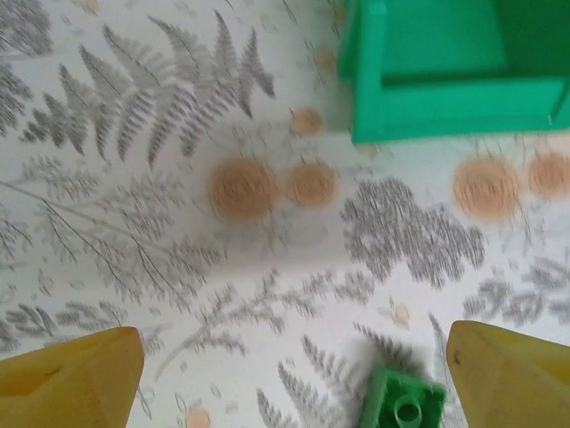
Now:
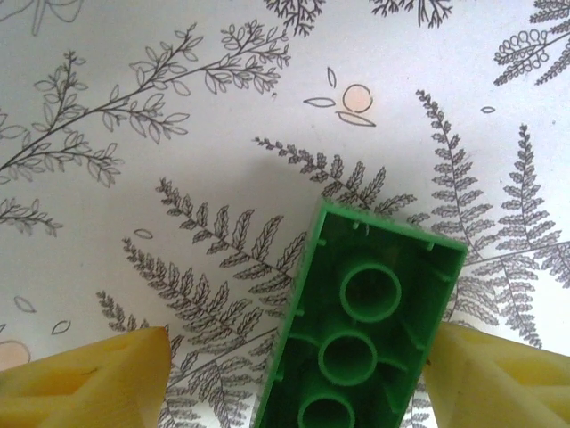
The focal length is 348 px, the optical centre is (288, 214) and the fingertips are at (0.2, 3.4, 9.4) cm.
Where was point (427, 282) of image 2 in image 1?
[431, 407]
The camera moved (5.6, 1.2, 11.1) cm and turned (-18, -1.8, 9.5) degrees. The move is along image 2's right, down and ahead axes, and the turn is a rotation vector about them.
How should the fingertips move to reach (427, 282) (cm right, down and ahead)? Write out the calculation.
Match in image 1: (431, 407)
Lens distortion: too large to triangulate
Depth ≈ 8.5 cm
Right of the camera = (x − centre x) × depth / focal length = (427 − 288) × 8.5 / 348 = 3.4 cm
Down from the camera = (y − centre y) × depth / focal length = (282 − 214) × 8.5 / 348 = 1.7 cm
Offset = (right, down, depth) − fingertips = (3.4, 1.7, 8.5) − (0.2, 3.4, 9.4) = (3.2, -1.7, -0.9) cm
Between the fingers? no
